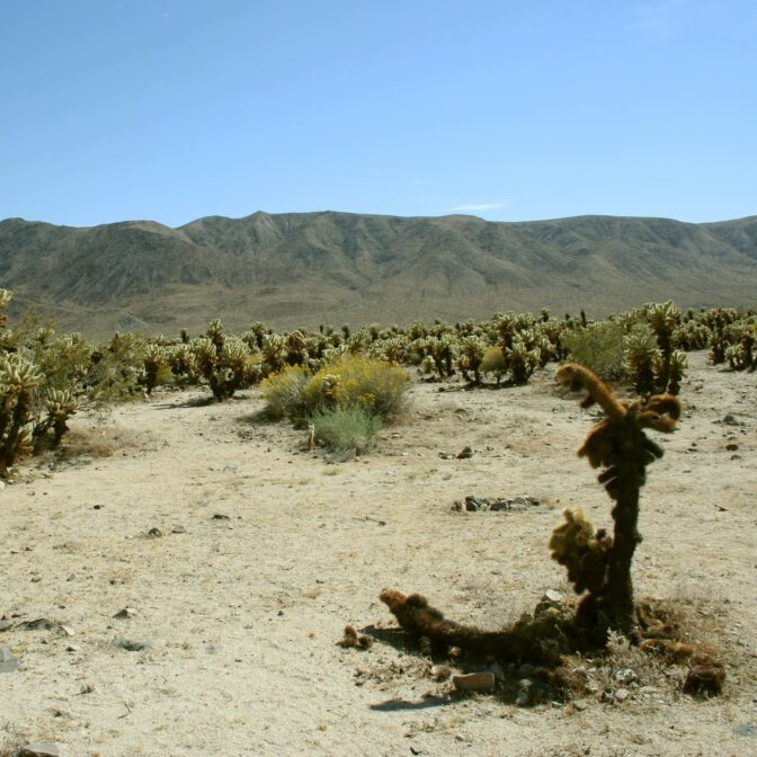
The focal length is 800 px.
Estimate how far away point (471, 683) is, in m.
4.949
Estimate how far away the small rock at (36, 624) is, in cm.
622.7
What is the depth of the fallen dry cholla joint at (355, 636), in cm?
571.1
